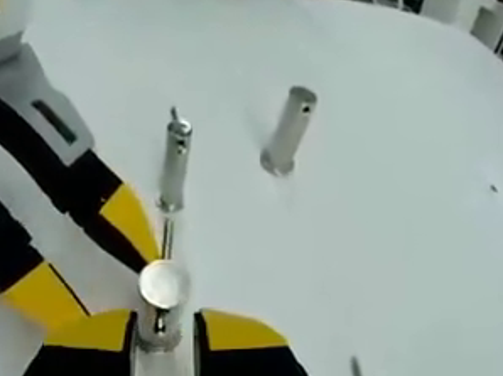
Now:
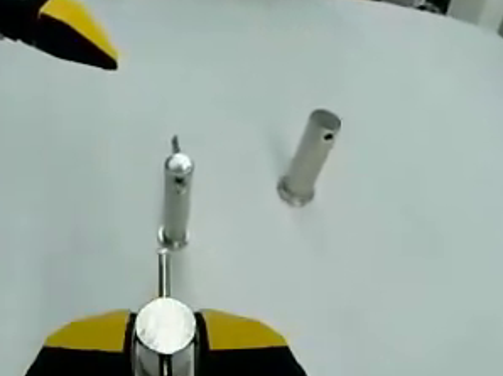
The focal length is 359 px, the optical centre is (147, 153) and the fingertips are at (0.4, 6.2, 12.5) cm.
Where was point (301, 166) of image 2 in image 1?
[281, 138]
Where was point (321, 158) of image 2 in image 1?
[300, 131]
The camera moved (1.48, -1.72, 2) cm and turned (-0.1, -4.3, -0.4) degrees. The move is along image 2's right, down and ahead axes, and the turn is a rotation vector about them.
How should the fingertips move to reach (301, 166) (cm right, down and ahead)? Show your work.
Same point in image 1: (281, 138)
Lens distortion: noticeable, but triangulation still works here
Without the rotation = (281, 138) rotated by (0.1, 4.3, 0.4) degrees = (313, 138)
Parallax in y = 138 − 166 = -28 px
Pixels from centre = 138 − 153 = -15 px
Depth = (focal length × move down − pixels from centre × move ahead) / parallax = (359 × (-1.72) − (-15) × 2) / (-28) = (-617.48 − (-30)) / (-28) = -587.48 / (-28) = 21.0 cm
Right of the camera ≈ 9.6 cm
Down from the camera ≈ 0.8 cm
Offset = (right, down, depth) − fingertips = (9.6, 0.8, 21.0) − (0.4, 6.2, 12.5) = (9.2, -5.4, 8.5) cm
Between the fingers? no
